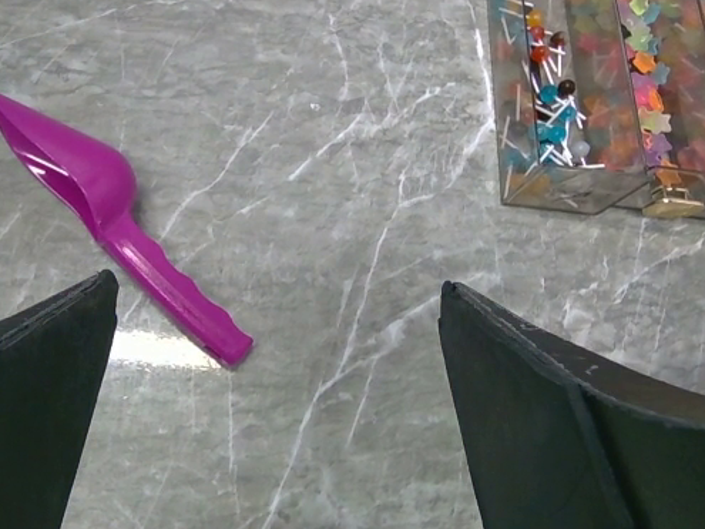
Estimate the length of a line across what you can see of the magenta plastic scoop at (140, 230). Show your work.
Physical size ≈ 20.6 cm
Edge pixels: (16, 101), (251, 346)
Apparent size = √((251 − 16)² + (346 − 101)²) = 339 px
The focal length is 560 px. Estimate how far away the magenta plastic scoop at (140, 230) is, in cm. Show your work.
Depth = focal length × physical size ÷ apparent size = 560 × 20.6 ÷ 339 = 34.0 cm
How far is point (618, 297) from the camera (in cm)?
41.3
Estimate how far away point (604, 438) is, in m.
0.068
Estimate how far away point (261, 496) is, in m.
0.330
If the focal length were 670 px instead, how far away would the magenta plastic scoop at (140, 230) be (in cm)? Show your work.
Depth = focal length × physical size ÷ apparent size = 670 × 20.6 ÷ 339 = 40.7 cm
